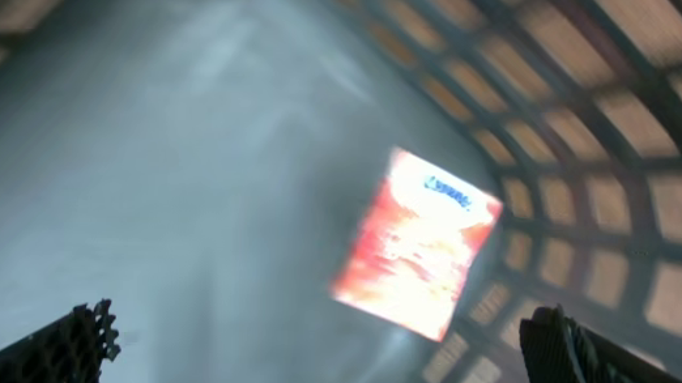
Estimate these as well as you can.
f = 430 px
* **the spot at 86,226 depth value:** 19.0 cm
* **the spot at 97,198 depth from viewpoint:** 19.1 cm
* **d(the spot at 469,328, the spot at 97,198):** 18.7 cm
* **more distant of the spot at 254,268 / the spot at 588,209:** the spot at 254,268
